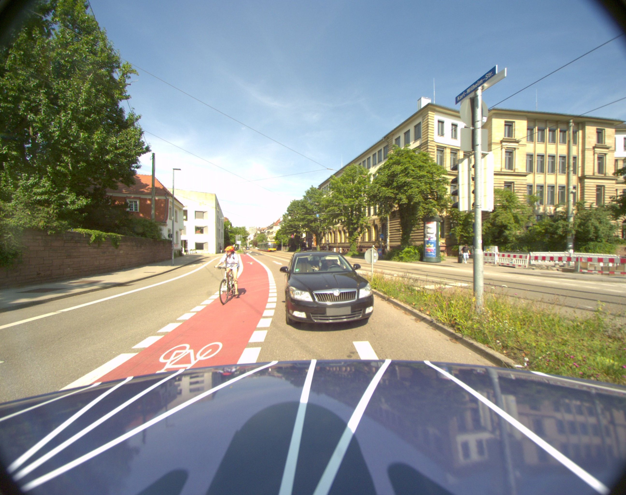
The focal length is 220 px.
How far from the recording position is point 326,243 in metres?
61.6

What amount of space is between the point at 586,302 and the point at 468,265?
1376 centimetres

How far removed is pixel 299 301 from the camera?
3.74 metres

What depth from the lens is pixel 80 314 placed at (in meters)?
6.11

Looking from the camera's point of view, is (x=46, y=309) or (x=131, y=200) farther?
(x=131, y=200)

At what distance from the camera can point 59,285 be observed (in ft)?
32.6

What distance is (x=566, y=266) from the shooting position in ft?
52.6

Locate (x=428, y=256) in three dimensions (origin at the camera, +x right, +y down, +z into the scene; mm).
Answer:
(11141, 588, 21431)

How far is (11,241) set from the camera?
26.6ft

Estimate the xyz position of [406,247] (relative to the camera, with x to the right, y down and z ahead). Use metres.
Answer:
(10.18, -0.23, 24.36)

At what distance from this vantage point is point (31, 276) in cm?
911

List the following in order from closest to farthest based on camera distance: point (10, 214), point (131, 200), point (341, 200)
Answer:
point (10, 214) < point (131, 200) < point (341, 200)

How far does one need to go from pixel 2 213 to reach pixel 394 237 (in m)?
35.5

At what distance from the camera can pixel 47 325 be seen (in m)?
5.25

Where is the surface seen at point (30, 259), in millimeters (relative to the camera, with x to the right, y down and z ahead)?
(-11677, 377, 9042)

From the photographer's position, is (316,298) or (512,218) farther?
(512,218)

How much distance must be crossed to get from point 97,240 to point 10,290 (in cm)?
478

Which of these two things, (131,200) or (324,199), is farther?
(324,199)

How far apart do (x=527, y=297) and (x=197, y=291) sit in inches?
461

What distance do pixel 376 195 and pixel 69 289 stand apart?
2332 cm

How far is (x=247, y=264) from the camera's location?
21670 millimetres

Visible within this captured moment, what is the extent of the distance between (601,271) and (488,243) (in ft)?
36.4

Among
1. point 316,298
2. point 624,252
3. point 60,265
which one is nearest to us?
point 316,298
